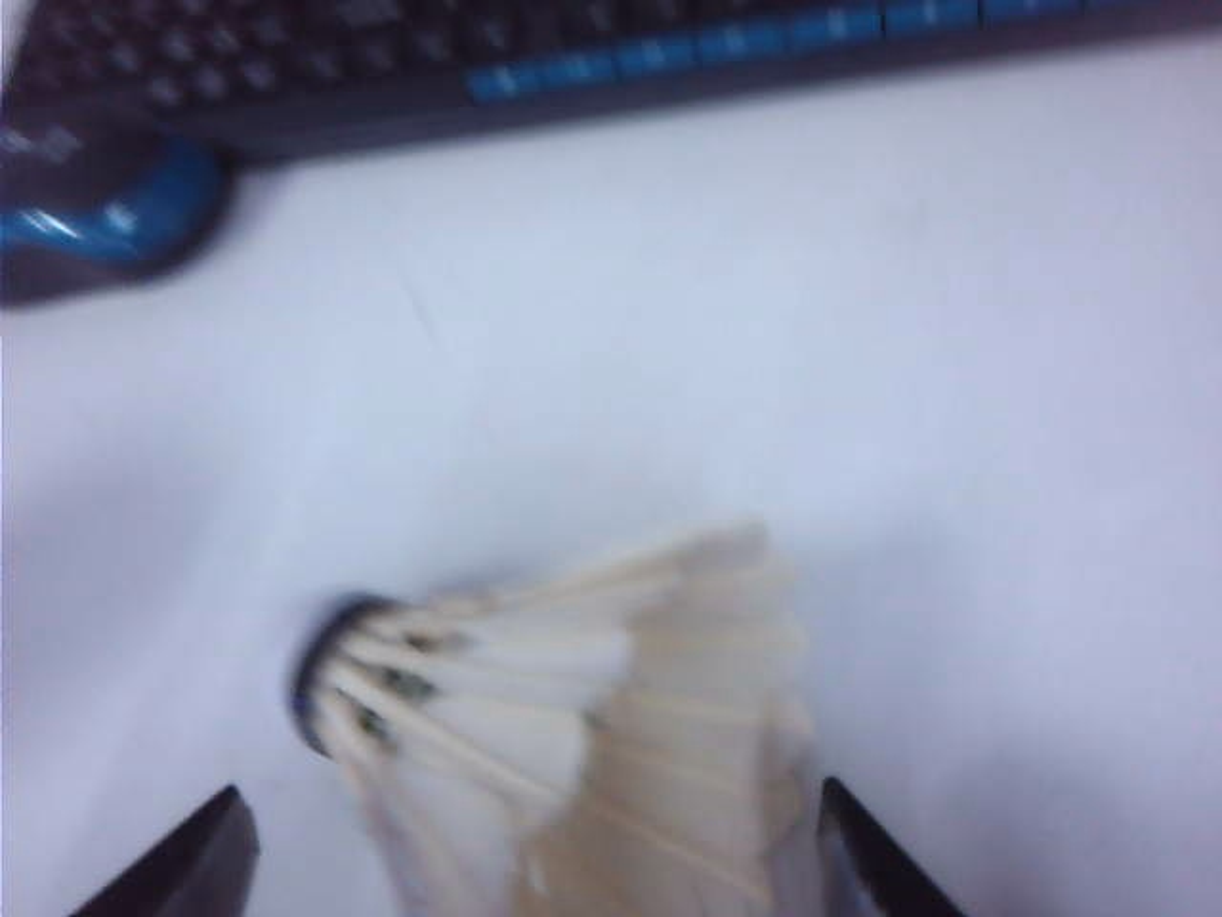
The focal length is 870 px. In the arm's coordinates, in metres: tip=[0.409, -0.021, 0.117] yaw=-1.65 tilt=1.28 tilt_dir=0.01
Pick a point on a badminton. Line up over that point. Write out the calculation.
Badminton: pixel (575, 734)
Where the gripper would land: (640, 893)
Gap right in the image ≈ -0.010 m
Gap up in the image ≈ 0.022 m
Image right, in the arm's axes = (cos(yaw), sin(yaw)) = (cos(-1.65), sin(-1.65)) = (-0.079, -0.997)
Image up, in the arm's axes = (-sin(yaw), cos(yaw)) = (0.997, -0.079)
Move = gap right × image right + gap up × image up = -0.010 × (-0.079, -0.997) + 0.022 × (0.997, -0.079) = (0.023, 0.008) m
New position = tip + move = (0.409, -0.021) + (0.023, 0.008) = (0.432, -0.013) m
Length of the move = √(0.023² + 0.008²) = 0.024 m
Already lined up (within 0.02 m)? 0.024 ≥ 0.02, so no
